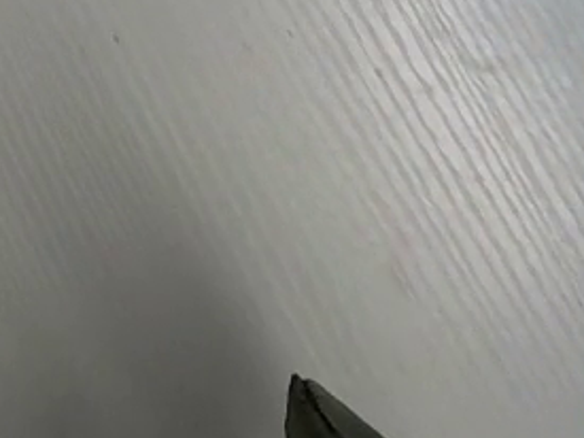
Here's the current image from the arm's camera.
Question: If you stretched a string from point <86, 47> straight to point <400, 109>, how long would it be?
[A] 2 centimeters
[B] 9 centimeters
[C] 4 centimeters
[D] 19 centimeters
Answer: [B] 9 centimeters

Question: Guess how far point <400, 109> is from the lens.
[A] 45 centimeters
[B] 23 centimeters
Answer: [B] 23 centimeters

Question: Checking: how far is point <398, 317> from point <351, 371>?
[A] 3 centimeters
[B] 2 centimeters
Answer: [B] 2 centimeters

Question: Could you check if point <75, 243> is closer to the camera than 10 centimeters?
[A] Yes
[B] No
Answer: [B] No

